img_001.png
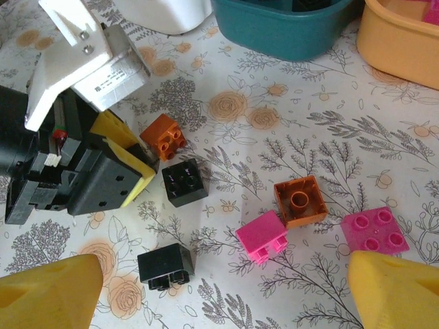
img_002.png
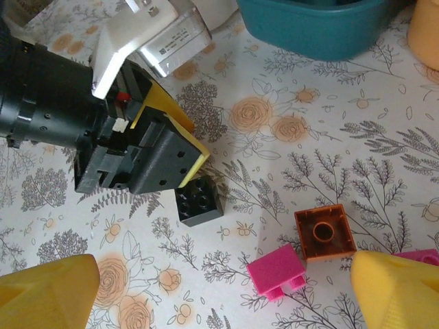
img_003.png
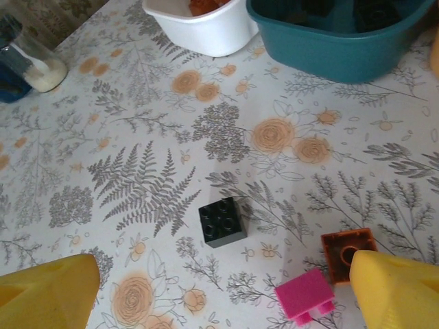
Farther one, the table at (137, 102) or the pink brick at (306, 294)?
The table lies farther out.
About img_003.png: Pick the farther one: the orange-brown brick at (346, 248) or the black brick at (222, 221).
The black brick is more distant.
